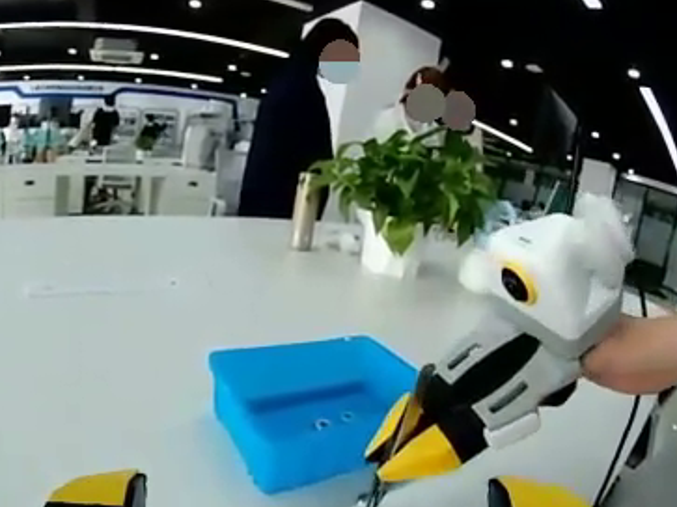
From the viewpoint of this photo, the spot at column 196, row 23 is 11.9 feet away.
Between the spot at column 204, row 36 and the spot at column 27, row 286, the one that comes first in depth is the spot at column 27, row 286.
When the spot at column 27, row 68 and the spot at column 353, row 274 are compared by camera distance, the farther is the spot at column 27, row 68.
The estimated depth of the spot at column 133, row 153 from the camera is 12.3 feet.
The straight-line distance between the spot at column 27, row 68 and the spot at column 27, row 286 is 17.8 feet.
